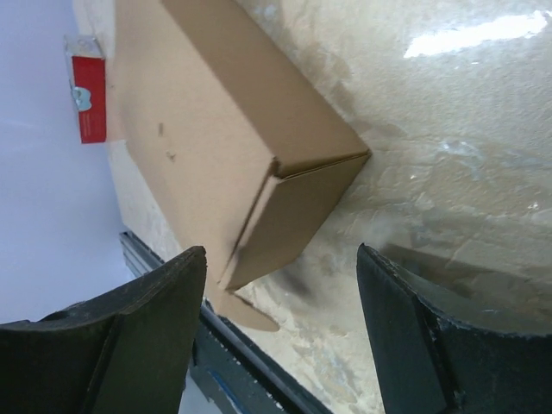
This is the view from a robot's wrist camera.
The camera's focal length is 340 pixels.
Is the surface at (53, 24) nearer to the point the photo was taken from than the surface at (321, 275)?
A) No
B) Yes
A) No
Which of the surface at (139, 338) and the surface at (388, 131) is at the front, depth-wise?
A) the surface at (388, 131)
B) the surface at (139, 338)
B) the surface at (139, 338)
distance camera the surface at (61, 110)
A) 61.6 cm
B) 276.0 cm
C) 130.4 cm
A) 61.6 cm
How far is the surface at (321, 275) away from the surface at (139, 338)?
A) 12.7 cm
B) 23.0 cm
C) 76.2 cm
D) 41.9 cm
A) 12.7 cm
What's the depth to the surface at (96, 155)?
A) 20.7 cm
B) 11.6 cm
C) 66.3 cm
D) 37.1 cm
C) 66.3 cm
